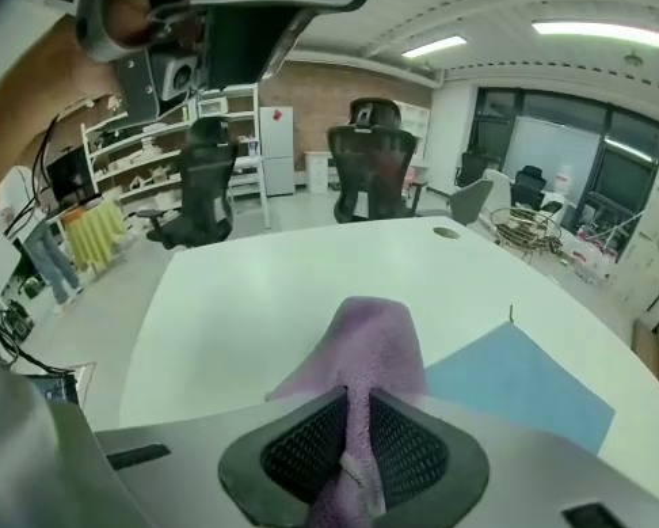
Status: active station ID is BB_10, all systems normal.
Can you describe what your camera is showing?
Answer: A purple cloth is held between dark gripper fingers at a white table with a blue piece on it, with black office chairs, shelves and a white fridge-like cabinet behind.
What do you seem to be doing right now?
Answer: I seem to be handling a purple cloth over a table, perhaps to wipe or fold it.
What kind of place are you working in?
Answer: I'm in an indoor office or lab space with desk chairs and shelves.
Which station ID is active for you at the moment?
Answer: BB_10
Depth estimate for the spot at <522, 391>, please. Answer in cm.
Answer: 10.1 centimeters
Based on this photo, what's the distance between the spot at pixel <256, 211> and the spot at pixel <418, 185> (cm)?
Answer: 246.0 centimeters
Check the photo: how much farther is the spot at pixel <373, 149> than the spot at pixel <201, 306> (cm)?
Answer: 81.7 centimeters
Quick check: how far is the spot at <522, 391> from the spot at pixel <373, 149> (cm)?
Answer: 118.0 centimeters
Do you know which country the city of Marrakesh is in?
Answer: Morocco
